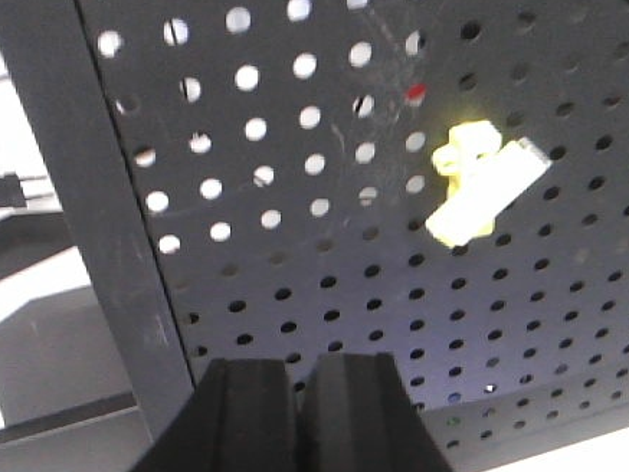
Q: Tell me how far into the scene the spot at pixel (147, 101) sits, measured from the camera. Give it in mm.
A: 188
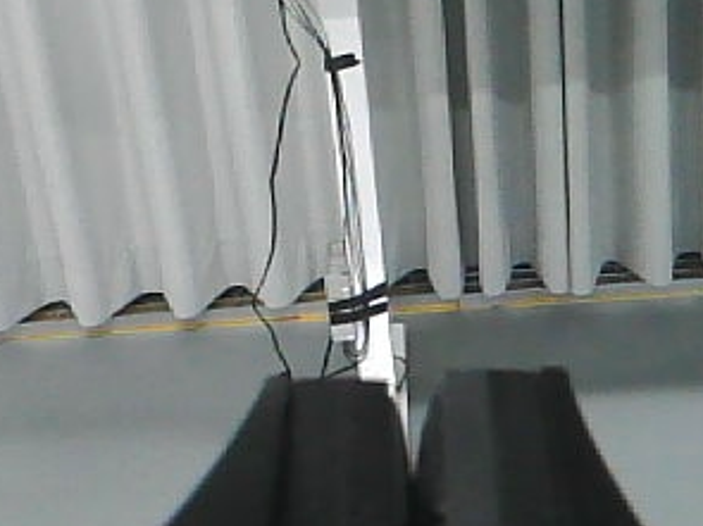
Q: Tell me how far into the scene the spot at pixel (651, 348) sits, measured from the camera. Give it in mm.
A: 1870
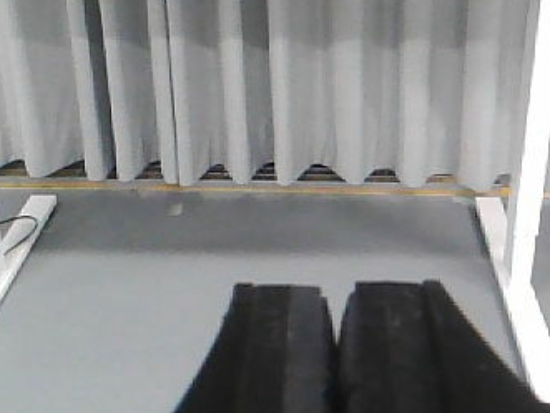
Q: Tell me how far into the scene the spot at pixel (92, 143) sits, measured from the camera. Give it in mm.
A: 2018
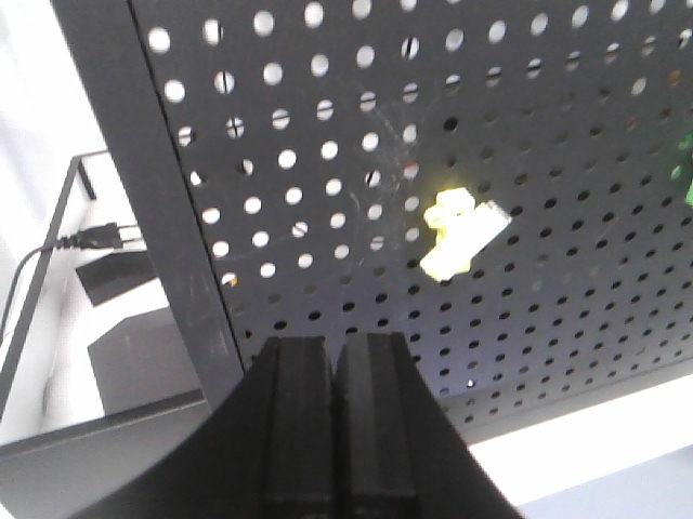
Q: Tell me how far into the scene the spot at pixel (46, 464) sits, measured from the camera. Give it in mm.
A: 292
